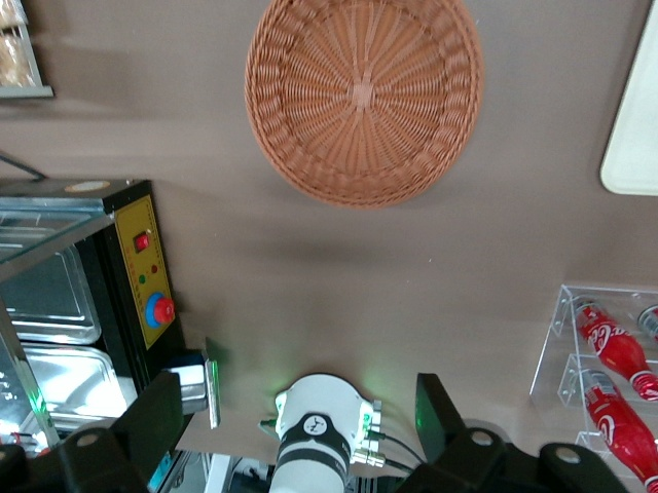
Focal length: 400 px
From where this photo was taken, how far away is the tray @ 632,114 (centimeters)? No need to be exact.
51 cm

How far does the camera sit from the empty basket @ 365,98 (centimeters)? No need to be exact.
53 cm

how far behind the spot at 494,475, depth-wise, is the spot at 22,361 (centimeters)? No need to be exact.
35 cm

